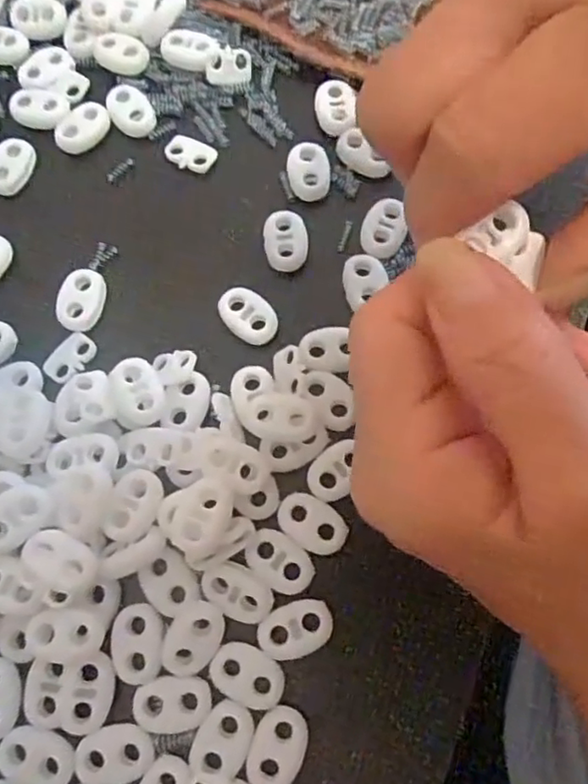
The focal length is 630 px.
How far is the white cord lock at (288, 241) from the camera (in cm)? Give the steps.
Edges: (285, 210), (285, 273)
Physical span ≈ 2.2 cm
Apparent span = 273 - 210 = 63 px
Distance = focal length × physical span / apparent span = 630 × 2.2 / 63 = 22.0 cm
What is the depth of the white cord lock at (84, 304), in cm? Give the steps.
Edges: (81, 268), (81, 332)
Physical span ≈ 2.2 cm
Apparent span = 332 - 268 = 64 px
Distance = focal length × physical span / apparent span = 630 × 2.2 / 64 = 21.7 cm
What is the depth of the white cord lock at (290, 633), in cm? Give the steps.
Edges: (257, 630), (332, 630)
Physical span ≈ 2.2 cm
Apparent span = 332 - 257 = 75 px
Distance = focal length × physical span / apparent span = 630 × 2.2 / 75 = 18.5 cm
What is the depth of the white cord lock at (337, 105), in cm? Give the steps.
Edges: (334, 79), (334, 138)
Physical span ≈ 2.2 cm
Apparent span = 138 - 79 = 59 px
Distance = focal length × physical span / apparent span = 630 × 2.2 / 59 = 23.5 cm
